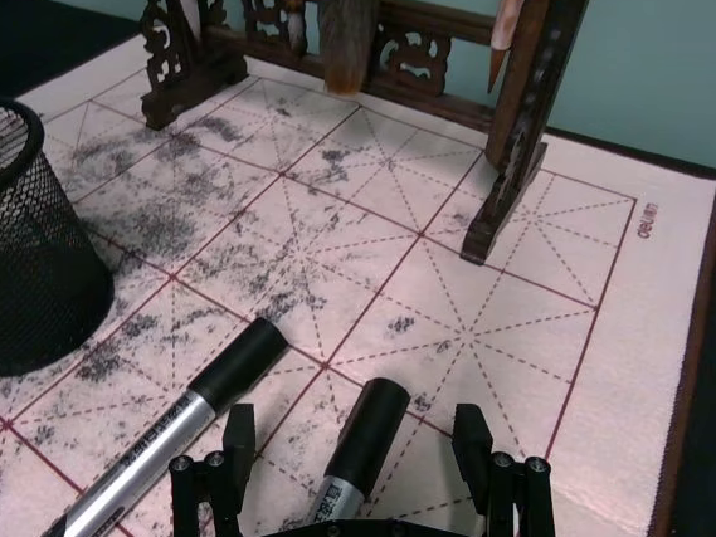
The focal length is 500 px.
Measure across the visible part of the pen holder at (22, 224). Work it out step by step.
Actual size ≈ 12.2 cm
Opposite edges: (22, 105), (22, 374)
Apparent size = 374 − 105 = 269 px
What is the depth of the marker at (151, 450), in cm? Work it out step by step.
Actual size ≈ 1.6 cm
Opposite edges: (139, 438), (166, 466)
Apparent size = √((166 − 139)² + (466 − 438)²) = 39 px
Distance from the camera = focal length × actual size / apparent size = 500 × 1.6 / 39 = 20.5 cm
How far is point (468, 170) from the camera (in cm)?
32.7
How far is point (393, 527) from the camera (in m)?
0.107
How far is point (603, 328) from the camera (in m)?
0.242
